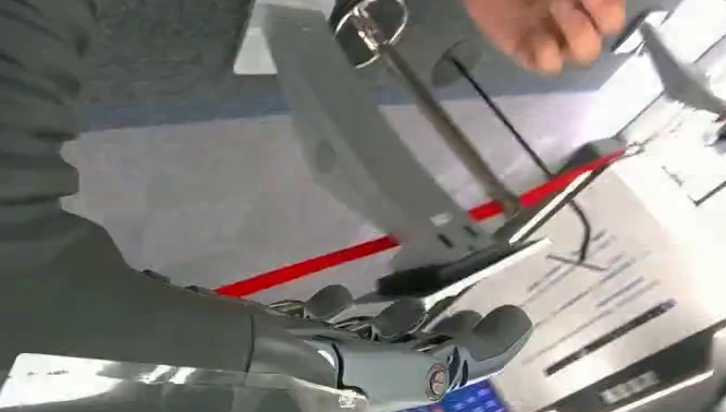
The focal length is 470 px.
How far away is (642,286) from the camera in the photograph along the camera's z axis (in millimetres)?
4873

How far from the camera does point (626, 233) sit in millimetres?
4952

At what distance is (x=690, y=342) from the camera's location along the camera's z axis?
4.563 m

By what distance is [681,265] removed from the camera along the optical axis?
455.2 cm

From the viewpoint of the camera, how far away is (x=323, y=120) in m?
1.333

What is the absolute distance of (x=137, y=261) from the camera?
7.447 ft

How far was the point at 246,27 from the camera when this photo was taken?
4.866ft

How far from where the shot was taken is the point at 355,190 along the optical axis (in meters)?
1.291
